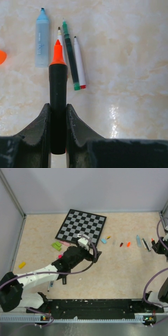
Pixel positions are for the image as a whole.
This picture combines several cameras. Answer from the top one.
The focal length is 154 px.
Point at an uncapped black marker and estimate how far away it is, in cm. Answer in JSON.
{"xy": [58, 81], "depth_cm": 12.7}
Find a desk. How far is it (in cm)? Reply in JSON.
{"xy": [133, 106], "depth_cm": 23.0}
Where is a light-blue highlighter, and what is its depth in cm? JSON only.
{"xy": [42, 39], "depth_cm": 25.1}
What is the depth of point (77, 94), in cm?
24.7
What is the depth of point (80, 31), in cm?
25.5
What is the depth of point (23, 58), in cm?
26.9
